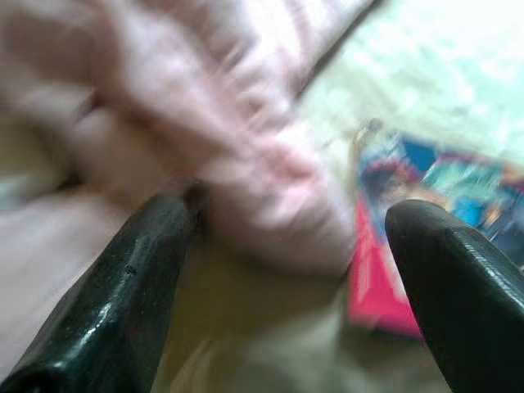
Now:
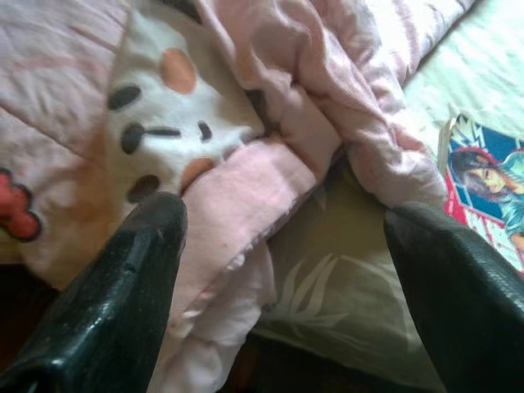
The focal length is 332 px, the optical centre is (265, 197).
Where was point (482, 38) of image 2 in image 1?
[393, 31]
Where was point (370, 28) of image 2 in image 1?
[235, 19]
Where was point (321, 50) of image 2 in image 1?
[123, 51]
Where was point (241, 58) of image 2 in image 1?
out of view
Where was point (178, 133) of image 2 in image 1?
out of view
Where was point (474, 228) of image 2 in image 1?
[396, 272]
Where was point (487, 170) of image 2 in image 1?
[407, 188]
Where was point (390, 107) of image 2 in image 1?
[272, 123]
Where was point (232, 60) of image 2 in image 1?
out of view
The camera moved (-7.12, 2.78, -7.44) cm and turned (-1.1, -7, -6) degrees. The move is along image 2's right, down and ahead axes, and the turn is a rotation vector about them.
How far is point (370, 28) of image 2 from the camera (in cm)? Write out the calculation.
Same point in image 1: (235, 19)
Lens distortion: small
Without the rotation = (235, 19) rotated by (1.1, 7, 6) degrees = (295, 11)
Parallax in x = 295 - 370 = -75 px
Pixels from centre = 295 - 265 = 30 px
Depth = (focal length * move right - pixels from centre * move ahead) / parallax = (332 * (-7.12) - 30 * (-7.44)) / (-75) = (-2363.84 - (-223.2)) / (-75) = -2140.64 / (-75) = 28.5 cm
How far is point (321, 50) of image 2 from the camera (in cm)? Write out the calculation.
Same point in image 1: (123, 51)
Lens distortion: small
Without the rotation = (123, 51) rotated by (1.1, 7, 6) degrees = (183, 38)
Parallax in x = 183 - 321 = -138 px
Pixels from centre = 183 - 265 = -82 px
Depth = (focal length * move right - pixels from centre * move ahead) / parallax = (332 * (-7.12) - (-82) * (-7.44)) / (-138) = (-2363.84 - 610.08) / (-138) = -2973.92 / (-138) = 21.6 cm
